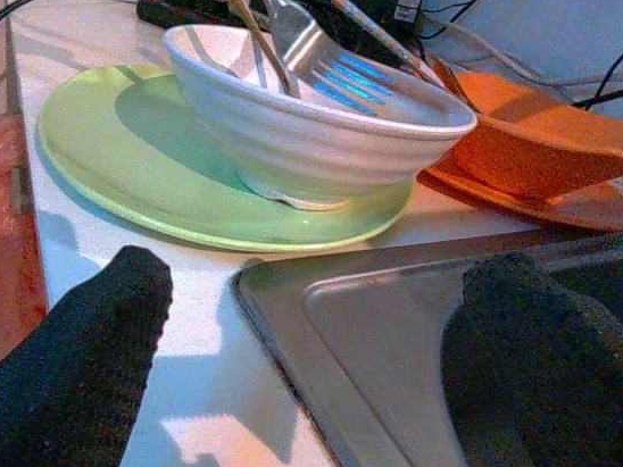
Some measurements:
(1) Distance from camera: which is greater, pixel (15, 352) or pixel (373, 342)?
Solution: pixel (373, 342)
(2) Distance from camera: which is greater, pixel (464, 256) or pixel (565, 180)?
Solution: pixel (565, 180)
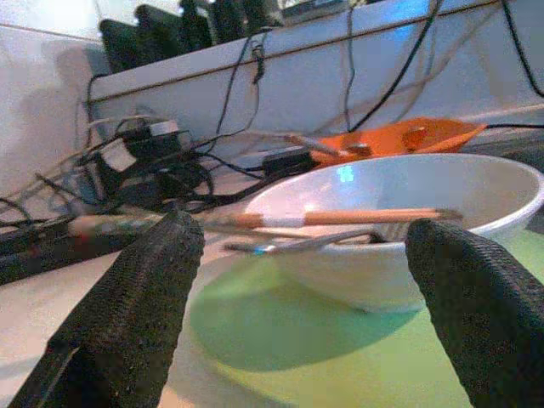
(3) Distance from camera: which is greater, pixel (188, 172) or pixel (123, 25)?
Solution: pixel (123, 25)
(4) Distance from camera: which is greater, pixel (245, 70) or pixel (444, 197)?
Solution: pixel (245, 70)
